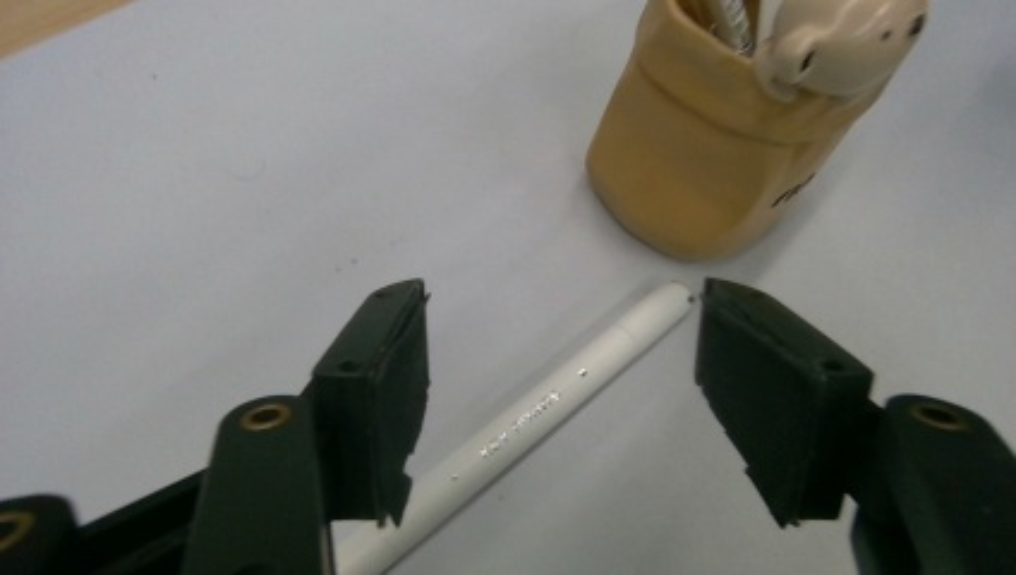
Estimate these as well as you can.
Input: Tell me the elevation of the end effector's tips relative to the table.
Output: around 5.7 cm
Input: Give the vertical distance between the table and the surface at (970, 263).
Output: around 0.0 cm
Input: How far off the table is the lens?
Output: around 16.2 cm
